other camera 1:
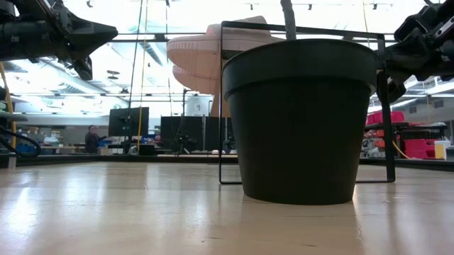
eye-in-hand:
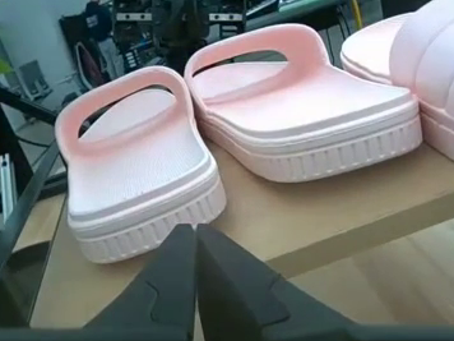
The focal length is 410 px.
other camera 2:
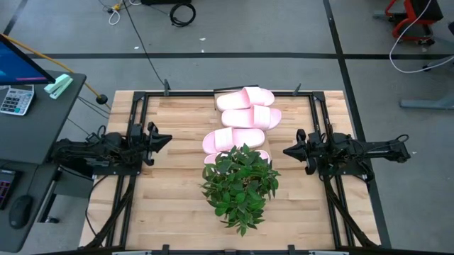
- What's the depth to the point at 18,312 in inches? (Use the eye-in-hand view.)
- 11.0 inches.
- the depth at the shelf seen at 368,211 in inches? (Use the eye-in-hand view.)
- 7.0 inches.
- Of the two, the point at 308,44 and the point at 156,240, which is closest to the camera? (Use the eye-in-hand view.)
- The point at 156,240.
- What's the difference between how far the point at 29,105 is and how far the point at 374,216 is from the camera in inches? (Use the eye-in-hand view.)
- 21.2 inches.
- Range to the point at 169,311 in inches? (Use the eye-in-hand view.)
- 2.4 inches.
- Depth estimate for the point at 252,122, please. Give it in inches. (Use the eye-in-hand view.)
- 8.7 inches.
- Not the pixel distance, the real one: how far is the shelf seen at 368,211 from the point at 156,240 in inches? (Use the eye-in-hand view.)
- 3.4 inches.
